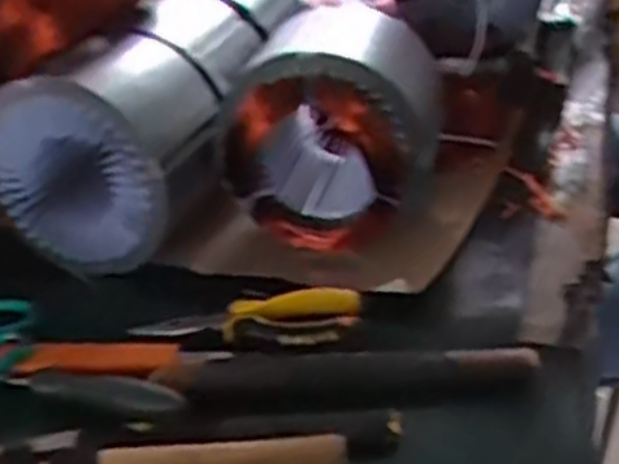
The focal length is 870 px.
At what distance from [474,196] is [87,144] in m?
0.318

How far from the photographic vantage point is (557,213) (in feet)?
2.386

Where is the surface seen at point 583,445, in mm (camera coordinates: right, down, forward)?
(167, 130, 529)

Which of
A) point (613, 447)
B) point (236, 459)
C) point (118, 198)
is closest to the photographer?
point (236, 459)

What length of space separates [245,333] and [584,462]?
0.741 feet

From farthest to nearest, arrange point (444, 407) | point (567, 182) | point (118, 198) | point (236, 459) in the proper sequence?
point (567, 182) > point (118, 198) > point (444, 407) > point (236, 459)

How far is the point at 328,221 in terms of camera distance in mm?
668

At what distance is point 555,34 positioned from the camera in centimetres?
105.0

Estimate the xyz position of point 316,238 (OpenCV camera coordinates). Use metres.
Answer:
(0.005, 0.005, 0.658)

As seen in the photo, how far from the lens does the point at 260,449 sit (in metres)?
0.467

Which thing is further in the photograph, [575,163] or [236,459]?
[575,163]

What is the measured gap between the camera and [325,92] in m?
0.603

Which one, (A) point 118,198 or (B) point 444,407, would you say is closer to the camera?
(B) point 444,407

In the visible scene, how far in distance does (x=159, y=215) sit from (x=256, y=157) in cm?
8.4

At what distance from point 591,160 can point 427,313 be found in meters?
0.304

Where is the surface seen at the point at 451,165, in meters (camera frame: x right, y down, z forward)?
(0.120, -0.056, 0.738)

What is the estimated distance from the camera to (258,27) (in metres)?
0.797

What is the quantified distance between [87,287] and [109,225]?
62 mm

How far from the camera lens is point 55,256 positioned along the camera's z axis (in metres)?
0.687

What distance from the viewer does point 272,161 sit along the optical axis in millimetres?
678

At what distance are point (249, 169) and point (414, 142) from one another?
0.126 meters

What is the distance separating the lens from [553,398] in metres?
0.525

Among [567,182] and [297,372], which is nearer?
[297,372]
